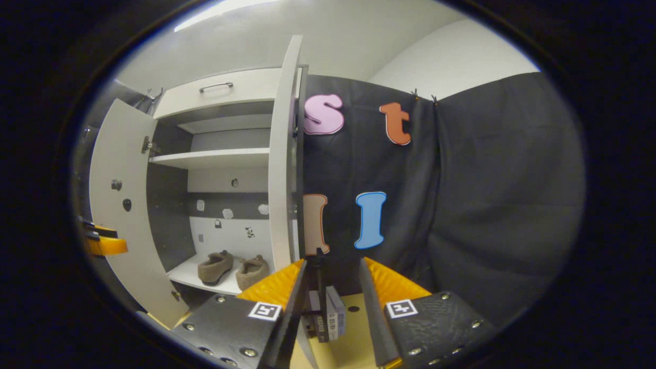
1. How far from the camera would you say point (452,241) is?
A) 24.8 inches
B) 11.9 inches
A
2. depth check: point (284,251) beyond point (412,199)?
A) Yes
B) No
B
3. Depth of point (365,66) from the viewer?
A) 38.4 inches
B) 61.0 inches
B
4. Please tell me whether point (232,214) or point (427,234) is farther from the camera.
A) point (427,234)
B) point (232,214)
A
